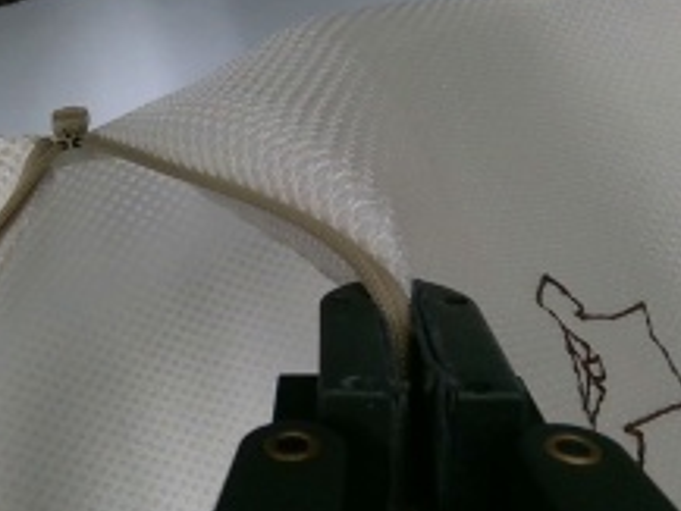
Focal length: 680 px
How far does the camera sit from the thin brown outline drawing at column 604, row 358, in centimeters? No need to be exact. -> Around 21 centimeters
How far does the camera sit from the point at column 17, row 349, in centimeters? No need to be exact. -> Around 17 centimeters
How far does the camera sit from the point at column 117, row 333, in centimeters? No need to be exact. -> Around 17 centimeters
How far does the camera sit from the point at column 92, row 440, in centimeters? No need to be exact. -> Around 17 centimeters
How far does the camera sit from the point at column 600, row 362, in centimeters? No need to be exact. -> Around 21 centimeters
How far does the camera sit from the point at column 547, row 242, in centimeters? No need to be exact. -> Around 23 centimeters
